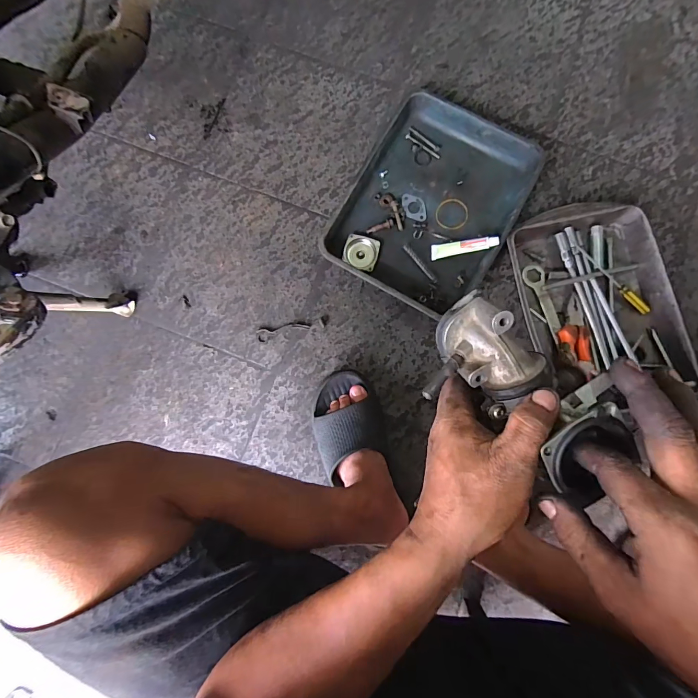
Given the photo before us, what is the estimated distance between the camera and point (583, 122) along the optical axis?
2.320 feet

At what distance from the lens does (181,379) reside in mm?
641

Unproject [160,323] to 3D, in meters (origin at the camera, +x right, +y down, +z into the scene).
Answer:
(-0.328, -0.044, 0.649)

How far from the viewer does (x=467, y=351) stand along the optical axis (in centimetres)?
27.8

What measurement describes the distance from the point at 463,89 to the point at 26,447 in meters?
1.029

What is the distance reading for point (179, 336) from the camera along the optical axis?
2.118ft

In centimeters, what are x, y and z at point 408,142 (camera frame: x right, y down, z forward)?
(11.1, -38.3, 69.1)

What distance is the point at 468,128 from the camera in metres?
0.673

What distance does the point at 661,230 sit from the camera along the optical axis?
2.179ft

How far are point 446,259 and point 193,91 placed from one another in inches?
22.89

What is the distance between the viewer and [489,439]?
0.252 m

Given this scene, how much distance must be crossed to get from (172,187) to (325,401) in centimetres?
48.5

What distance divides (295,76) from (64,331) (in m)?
0.640

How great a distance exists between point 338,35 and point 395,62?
0.413 ft

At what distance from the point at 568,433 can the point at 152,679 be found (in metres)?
0.346

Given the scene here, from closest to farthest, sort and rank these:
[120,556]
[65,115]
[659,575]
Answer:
[659,575]
[120,556]
[65,115]

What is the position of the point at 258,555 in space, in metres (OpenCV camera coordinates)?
(-0.081, 0.184, 0.333)

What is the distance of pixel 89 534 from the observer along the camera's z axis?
24.1 cm

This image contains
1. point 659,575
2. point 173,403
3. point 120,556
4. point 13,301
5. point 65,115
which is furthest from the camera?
point 173,403

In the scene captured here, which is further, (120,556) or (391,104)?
(391,104)

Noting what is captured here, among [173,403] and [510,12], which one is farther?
[510,12]

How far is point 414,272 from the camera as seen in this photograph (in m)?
0.662
